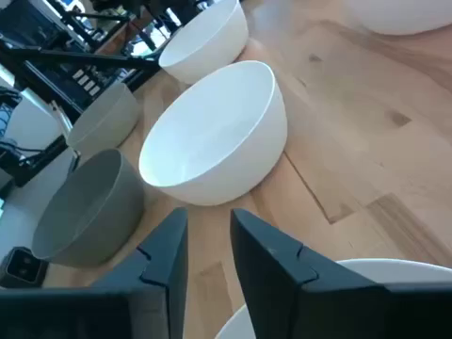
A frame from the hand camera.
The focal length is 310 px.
**Reading the photo right to left like a line of Arabic text, do you come to the matte grey bowl located at (80, 205) after or before the photo's centre?**
after

**To tow the matte grey bowl located at (80, 205) further from the centre of the photo, which side of it should the rope be tied to, left or right?**
left

